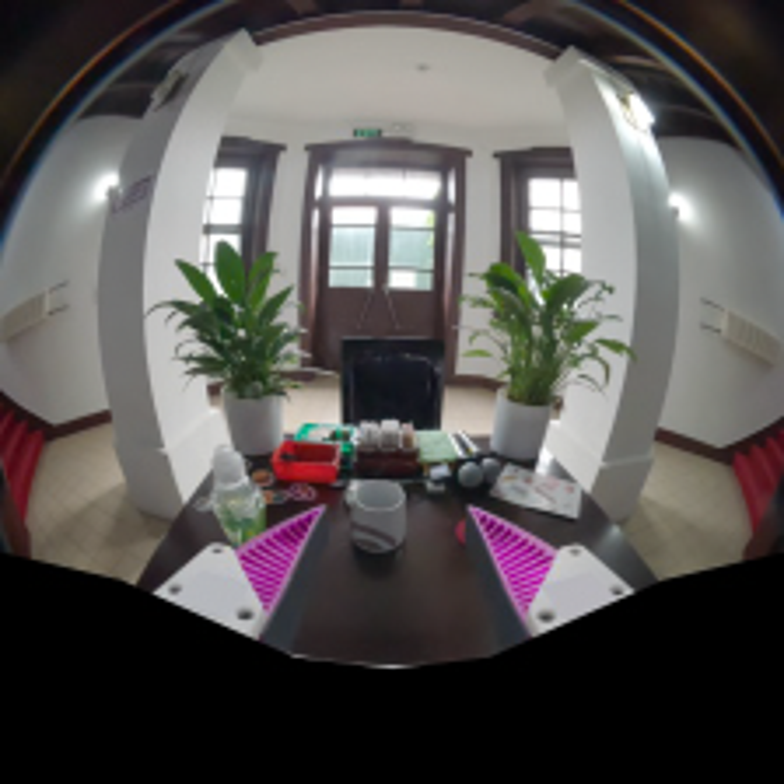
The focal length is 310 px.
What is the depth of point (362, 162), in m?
3.158
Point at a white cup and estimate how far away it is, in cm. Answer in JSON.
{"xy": [376, 519], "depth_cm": 43.5}
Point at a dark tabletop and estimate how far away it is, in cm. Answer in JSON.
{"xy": [379, 603], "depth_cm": 35.4}
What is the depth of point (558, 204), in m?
2.672
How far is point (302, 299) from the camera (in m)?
3.494
